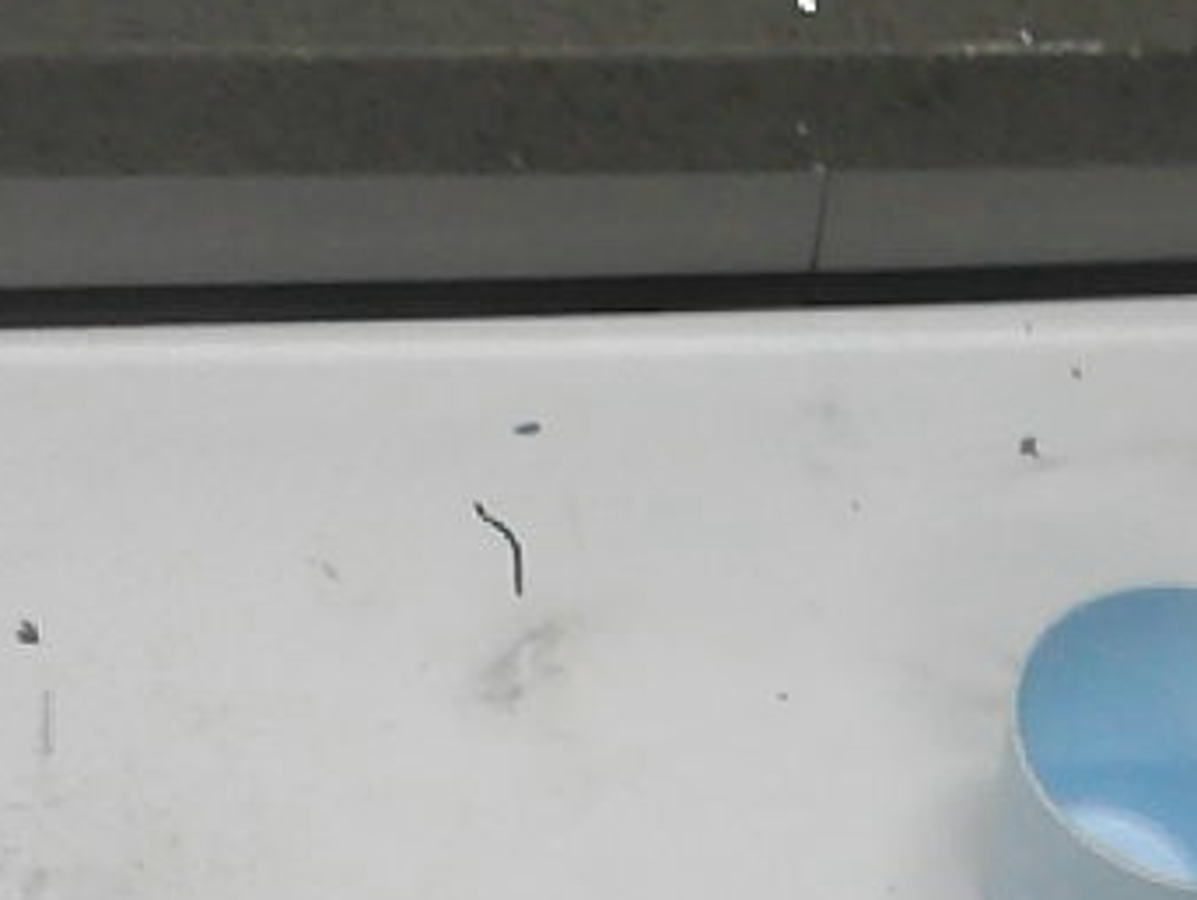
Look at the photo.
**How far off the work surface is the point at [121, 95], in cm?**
about 8.2 cm

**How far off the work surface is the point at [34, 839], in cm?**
about 0.0 cm

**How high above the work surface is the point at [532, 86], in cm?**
about 8.4 cm

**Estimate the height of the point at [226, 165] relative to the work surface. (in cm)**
about 5.8 cm

